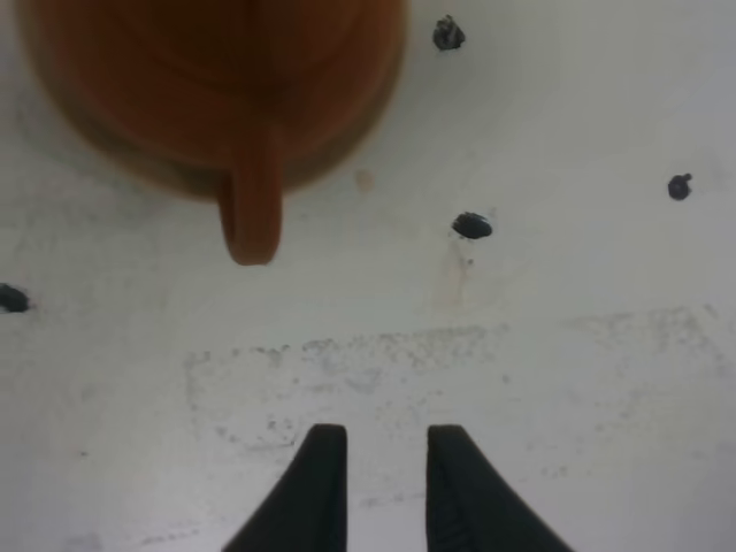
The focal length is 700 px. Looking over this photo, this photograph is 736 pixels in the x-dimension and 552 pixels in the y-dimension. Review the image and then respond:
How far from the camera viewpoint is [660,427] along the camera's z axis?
266 mm

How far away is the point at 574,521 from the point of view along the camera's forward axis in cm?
25.8

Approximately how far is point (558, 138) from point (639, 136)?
33 mm

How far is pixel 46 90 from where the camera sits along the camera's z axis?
0.194m

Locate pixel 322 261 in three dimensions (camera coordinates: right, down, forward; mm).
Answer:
(-14, -3, 223)

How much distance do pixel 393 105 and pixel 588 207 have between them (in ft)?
0.264

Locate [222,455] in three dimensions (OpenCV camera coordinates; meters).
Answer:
(-0.045, 0.058, 0.219)

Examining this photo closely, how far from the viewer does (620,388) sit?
260mm

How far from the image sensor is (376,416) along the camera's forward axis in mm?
233

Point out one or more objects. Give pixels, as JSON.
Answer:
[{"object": "teapot", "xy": [208, 69]}]

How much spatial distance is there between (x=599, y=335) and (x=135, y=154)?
0.170m

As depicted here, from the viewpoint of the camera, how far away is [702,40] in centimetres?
26.0

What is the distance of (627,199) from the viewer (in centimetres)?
25.5

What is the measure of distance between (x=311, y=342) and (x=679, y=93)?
6.37 inches

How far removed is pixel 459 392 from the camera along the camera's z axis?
24.1 centimetres
